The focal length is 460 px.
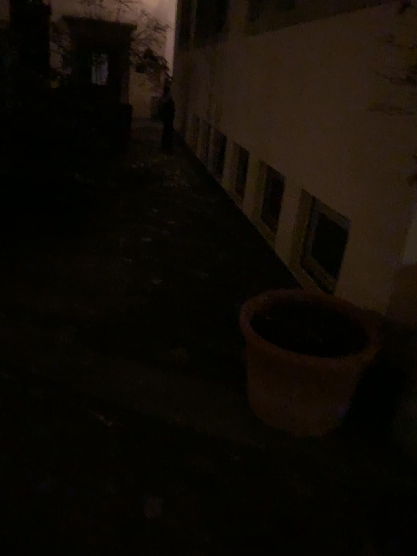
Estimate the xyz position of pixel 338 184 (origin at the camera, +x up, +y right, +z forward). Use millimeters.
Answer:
(499, 749, 2631)

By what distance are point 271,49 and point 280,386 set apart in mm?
3263

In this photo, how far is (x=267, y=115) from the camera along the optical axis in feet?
12.9

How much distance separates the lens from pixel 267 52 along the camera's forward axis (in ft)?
13.5

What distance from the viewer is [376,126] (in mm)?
2229

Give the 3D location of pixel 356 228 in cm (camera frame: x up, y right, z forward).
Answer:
(23, 77, 240)

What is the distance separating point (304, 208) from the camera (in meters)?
3.35

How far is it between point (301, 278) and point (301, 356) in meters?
1.59

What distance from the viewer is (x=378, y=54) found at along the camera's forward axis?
2205mm

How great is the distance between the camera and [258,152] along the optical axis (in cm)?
407

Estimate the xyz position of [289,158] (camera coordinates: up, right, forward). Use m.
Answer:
(0.83, 0.59, 3.37)

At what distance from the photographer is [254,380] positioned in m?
1.95

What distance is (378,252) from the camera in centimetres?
216

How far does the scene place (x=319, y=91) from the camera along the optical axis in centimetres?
290
